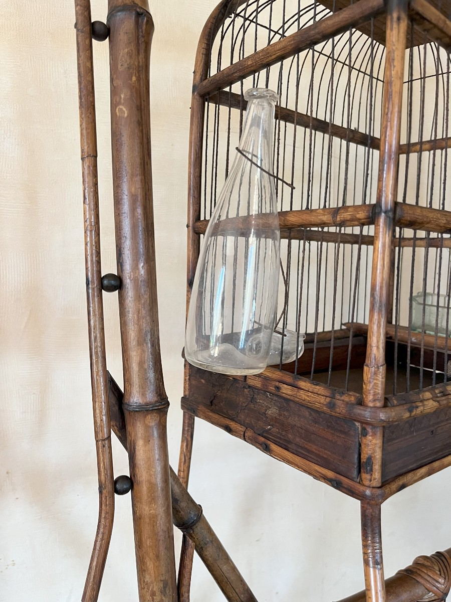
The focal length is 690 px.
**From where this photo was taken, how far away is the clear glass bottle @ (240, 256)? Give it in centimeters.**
Maybe 47.6 cm.

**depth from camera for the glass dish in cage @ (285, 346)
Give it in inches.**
Depth: 20.8 in.

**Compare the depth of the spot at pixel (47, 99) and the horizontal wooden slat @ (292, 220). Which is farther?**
The spot at pixel (47, 99) is the more distant one.

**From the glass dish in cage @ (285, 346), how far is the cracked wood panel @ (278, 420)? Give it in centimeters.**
My estimate is 6.4 cm.

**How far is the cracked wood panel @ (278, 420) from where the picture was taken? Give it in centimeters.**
Looks like 49.1 cm.

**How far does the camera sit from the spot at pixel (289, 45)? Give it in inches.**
Looks like 18.1 in.

